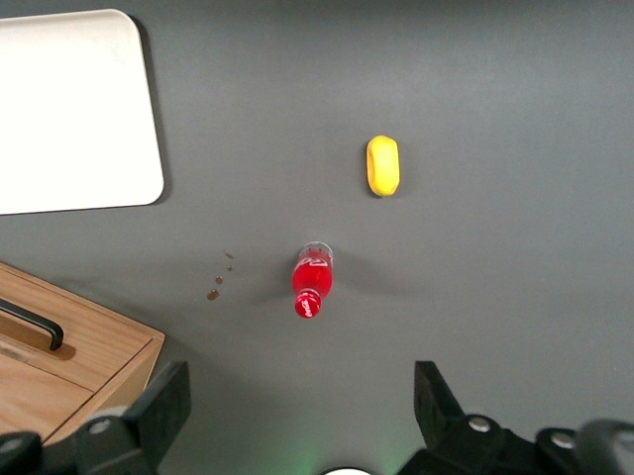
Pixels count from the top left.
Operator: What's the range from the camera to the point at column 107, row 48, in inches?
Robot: about 20.7 in
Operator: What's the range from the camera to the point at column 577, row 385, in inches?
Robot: about 24.8 in
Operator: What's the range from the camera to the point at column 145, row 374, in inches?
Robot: about 23.8 in
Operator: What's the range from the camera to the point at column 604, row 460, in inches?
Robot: about 3.4 in
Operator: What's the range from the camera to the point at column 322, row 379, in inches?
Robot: about 25.2 in
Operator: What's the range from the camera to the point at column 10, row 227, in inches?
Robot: about 23.4 in
